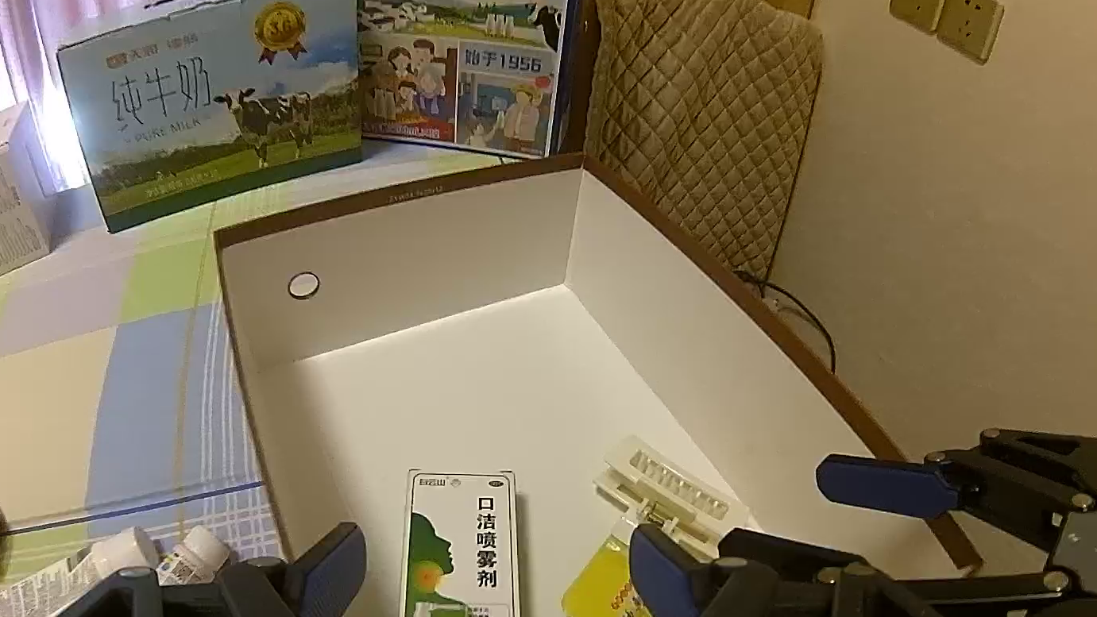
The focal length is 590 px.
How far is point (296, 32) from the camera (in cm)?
42.9
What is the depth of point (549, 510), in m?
0.328
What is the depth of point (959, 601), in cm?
9.6
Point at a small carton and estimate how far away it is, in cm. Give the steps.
Location: (460, 571)
Opposite edges: (402, 577), (517, 580)
Size in pixels = sqrt((517 - 402)**2 + (580 - 577)**2) = 115 px
Physical size ~ 5.3 cm
Depth = focal length * physical size / size in pixels = 590 * 5.3 / 115 = 27.2 cm
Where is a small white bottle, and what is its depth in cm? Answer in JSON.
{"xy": [199, 557], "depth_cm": 27.0}
